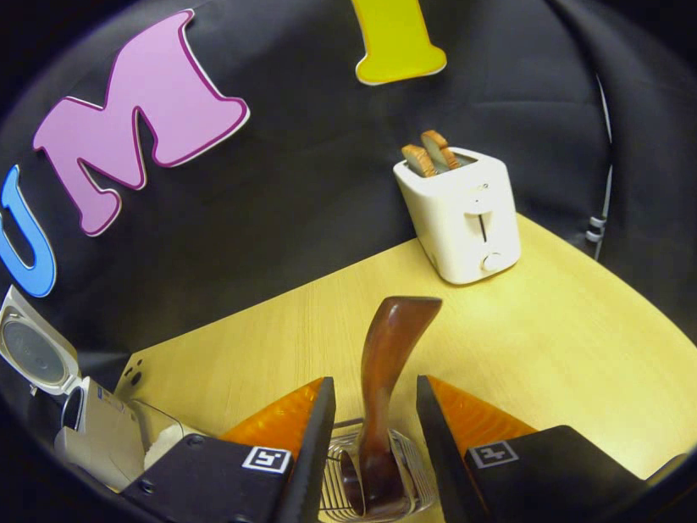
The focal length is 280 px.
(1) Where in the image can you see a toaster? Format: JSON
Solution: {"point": [461, 212]}
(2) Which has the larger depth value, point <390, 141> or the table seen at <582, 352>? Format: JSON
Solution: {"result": "point <390, 141>"}
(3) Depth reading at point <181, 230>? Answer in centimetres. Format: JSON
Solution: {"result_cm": 36.6}
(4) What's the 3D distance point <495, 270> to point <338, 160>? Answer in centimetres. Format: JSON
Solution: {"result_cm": 27.6}
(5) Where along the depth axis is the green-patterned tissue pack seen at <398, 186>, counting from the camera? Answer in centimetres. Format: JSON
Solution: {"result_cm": null}
